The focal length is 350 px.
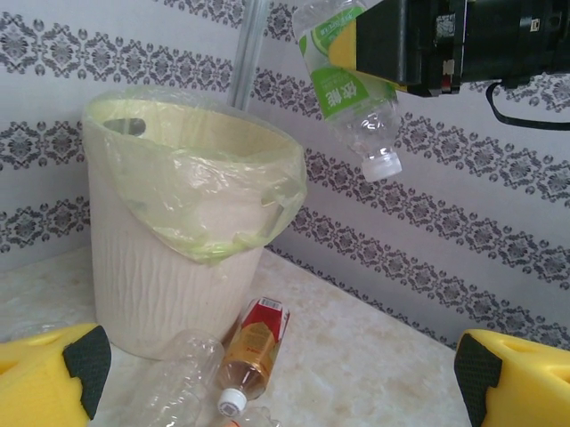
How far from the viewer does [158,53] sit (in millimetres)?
623

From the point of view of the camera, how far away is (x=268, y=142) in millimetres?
537

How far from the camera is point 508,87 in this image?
0.846 ft

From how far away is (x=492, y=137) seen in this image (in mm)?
605

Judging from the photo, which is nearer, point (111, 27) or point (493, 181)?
point (111, 27)

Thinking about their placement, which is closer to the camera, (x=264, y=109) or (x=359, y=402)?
(x=359, y=402)

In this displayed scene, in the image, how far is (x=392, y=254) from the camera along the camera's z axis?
747mm

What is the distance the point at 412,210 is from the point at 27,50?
2.239 ft

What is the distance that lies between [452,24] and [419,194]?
0.502 metres

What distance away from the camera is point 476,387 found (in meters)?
0.086

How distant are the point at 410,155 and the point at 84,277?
62.8 centimetres

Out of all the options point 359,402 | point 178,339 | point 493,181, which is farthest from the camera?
point 493,181

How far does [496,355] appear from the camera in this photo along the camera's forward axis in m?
0.078

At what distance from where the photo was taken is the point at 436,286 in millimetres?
715

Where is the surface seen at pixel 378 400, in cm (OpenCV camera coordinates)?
(14.3, 26.7, 50.3)

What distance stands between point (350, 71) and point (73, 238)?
573mm

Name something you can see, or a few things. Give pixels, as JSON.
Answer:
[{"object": "clear liner", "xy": [223, 196]}]

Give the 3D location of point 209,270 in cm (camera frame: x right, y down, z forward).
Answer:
(-8.1, 6.4, 41.2)
